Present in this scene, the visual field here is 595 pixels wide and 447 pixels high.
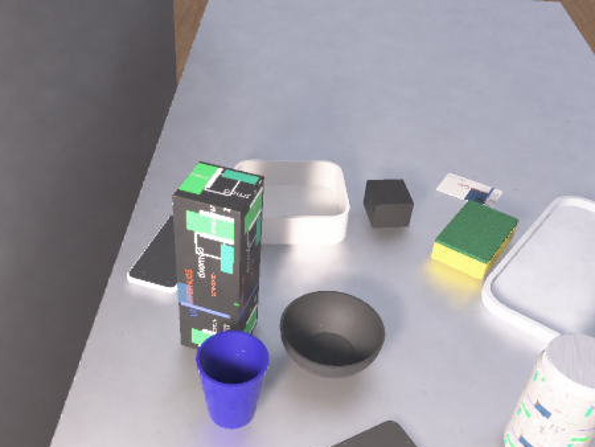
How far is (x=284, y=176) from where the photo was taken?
1.02 meters

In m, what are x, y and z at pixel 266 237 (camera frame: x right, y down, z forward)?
(-0.042, 0.019, 0.923)

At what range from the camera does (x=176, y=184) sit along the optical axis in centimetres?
102.3

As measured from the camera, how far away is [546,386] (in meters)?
0.62

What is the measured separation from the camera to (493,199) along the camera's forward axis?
1.05 m

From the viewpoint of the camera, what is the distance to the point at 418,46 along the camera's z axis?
4.768 ft

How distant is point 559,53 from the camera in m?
1.47

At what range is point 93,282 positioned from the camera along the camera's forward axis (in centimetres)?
116.9

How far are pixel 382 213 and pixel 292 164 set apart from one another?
6.01 inches

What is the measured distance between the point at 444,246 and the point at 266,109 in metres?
0.45

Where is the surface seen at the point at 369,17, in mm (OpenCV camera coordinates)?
(157, -452, 1558)

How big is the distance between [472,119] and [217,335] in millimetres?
726

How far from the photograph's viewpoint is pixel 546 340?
0.82 meters

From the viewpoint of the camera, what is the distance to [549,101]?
1302 mm

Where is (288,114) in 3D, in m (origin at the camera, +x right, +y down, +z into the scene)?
(-0.015, -0.188, 1.205)
